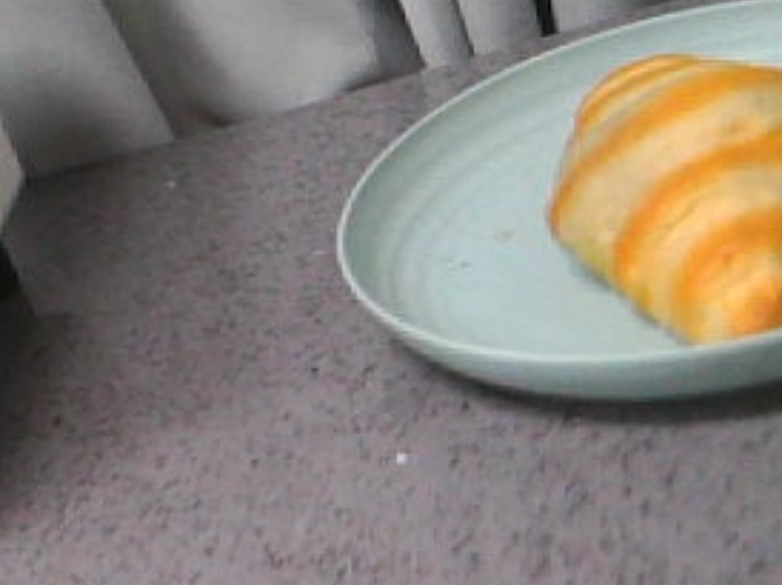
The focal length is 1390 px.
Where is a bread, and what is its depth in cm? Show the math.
Pixel: (714, 178)
Opposite edges: (676, 331), (743, 63)
Apparent span = √((743 - 676)² + (331 - 63)²) = 276 px
Physical span ≈ 7.5 cm
Depth = focal length × physical span / apparent span = 1390 × 7.5 / 276 = 37.8 cm
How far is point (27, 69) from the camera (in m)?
0.60
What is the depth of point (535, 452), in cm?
35.6
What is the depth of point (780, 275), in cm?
33.5
